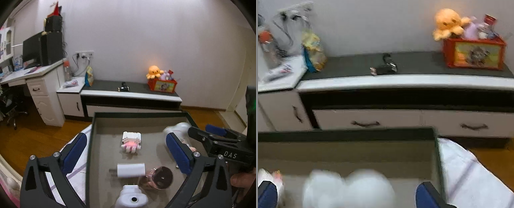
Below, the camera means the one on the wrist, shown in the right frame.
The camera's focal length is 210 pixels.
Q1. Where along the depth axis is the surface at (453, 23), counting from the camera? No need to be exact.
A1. 92 cm

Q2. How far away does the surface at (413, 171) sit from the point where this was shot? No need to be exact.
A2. 22 cm

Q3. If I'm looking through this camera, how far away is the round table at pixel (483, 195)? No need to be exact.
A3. 19 cm

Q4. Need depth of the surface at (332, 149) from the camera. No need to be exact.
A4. 22 cm

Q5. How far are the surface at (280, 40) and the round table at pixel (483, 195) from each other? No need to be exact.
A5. 138 cm

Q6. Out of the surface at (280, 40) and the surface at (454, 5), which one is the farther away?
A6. The surface at (280, 40)

